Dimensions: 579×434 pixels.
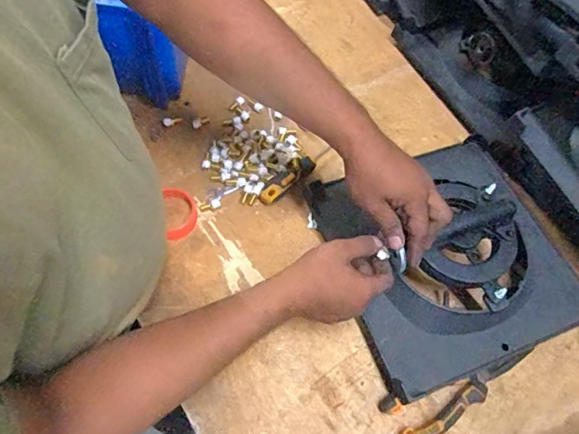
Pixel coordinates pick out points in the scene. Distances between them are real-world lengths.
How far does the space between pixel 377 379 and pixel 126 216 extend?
1.145 ft

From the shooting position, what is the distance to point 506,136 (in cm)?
63.1

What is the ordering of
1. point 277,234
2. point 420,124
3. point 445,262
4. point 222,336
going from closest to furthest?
1. point 222,336
2. point 445,262
3. point 277,234
4. point 420,124

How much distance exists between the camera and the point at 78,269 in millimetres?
317

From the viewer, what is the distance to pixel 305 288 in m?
0.423

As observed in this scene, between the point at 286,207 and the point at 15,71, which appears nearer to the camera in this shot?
the point at 15,71

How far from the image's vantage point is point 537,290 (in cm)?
53.5

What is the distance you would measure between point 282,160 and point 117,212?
1.030 feet

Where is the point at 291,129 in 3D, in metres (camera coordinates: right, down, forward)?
(0.003, -0.136, 0.649)

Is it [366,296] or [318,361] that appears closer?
[366,296]

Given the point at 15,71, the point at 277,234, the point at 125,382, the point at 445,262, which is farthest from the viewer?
the point at 277,234

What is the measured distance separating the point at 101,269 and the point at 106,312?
52 mm

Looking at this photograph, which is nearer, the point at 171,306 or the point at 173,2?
the point at 173,2

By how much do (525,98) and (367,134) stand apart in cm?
34.2

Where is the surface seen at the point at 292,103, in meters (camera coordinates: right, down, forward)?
(0.003, -0.109, 0.402)

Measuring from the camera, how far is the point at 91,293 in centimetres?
33.6

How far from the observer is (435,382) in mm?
489

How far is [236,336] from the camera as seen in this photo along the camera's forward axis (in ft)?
1.294

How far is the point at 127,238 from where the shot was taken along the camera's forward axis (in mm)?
345

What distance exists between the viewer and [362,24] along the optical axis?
30.66 inches

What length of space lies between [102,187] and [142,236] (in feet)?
0.251

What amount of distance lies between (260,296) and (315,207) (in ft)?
0.671

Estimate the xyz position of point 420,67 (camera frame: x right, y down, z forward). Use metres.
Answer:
(0.231, -0.262, 0.736)
